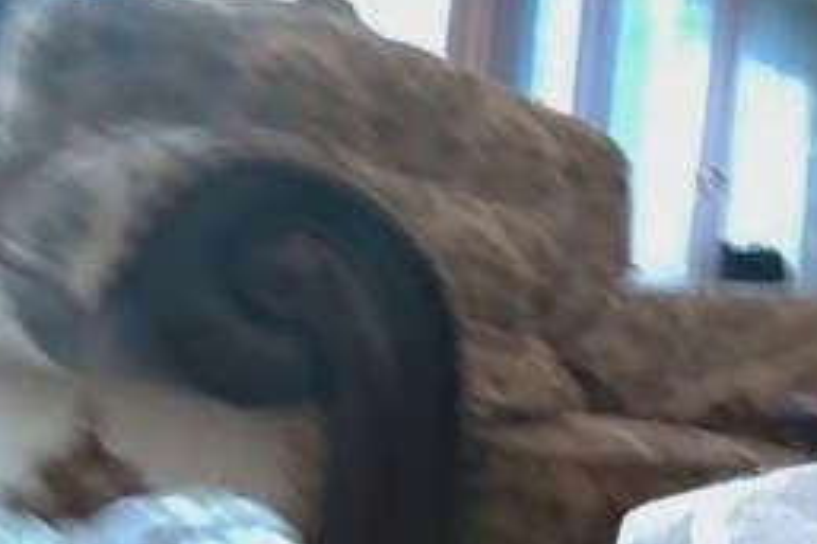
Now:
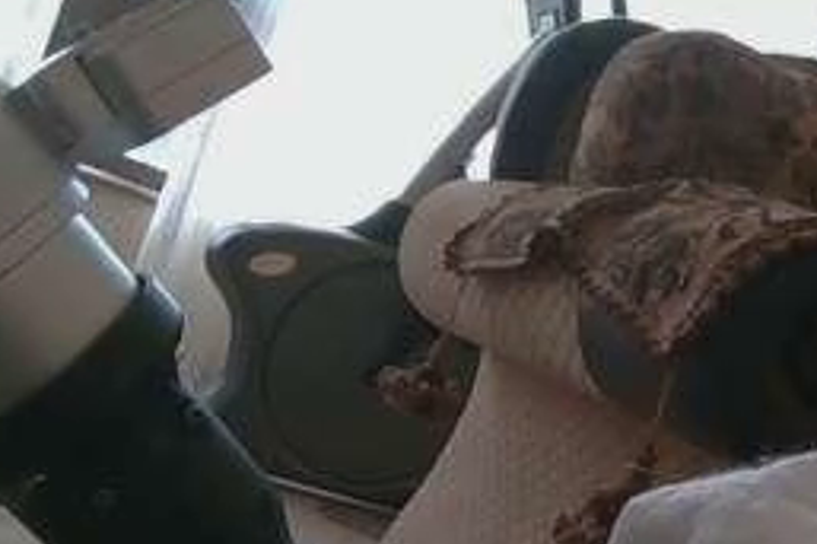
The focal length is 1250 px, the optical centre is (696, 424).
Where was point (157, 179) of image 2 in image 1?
out of view
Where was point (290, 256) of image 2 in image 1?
out of view
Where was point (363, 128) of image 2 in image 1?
out of view
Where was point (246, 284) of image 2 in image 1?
out of view
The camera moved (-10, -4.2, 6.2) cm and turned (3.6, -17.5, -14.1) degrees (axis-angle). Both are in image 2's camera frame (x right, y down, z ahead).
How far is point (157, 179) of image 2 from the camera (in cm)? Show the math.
Same point in image 1: out of view, so can't triangulate
Estimated depth ~ 300.1 cm
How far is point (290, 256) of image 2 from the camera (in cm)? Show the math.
Same point in image 1: out of view, so can't triangulate
Estimated depth ~ 239.7 cm
